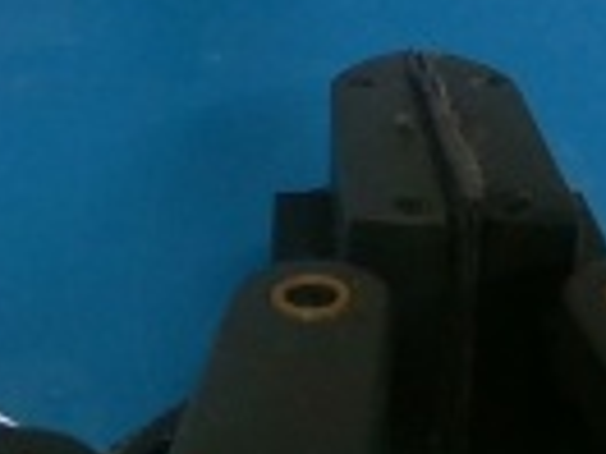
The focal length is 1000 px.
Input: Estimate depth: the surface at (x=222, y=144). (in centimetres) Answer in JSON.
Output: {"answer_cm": 12}
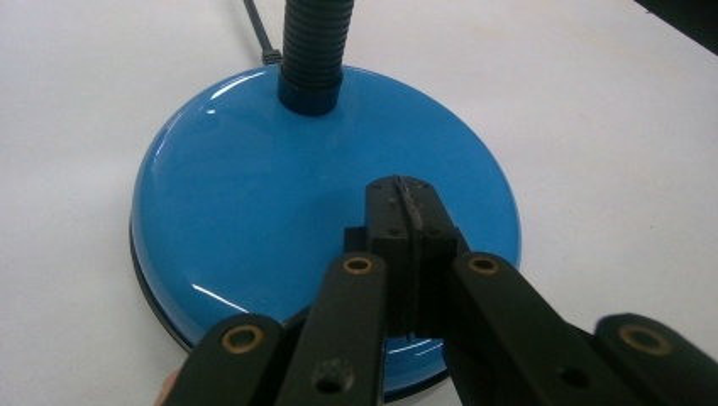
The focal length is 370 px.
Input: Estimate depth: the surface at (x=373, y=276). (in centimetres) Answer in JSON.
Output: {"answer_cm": 7}
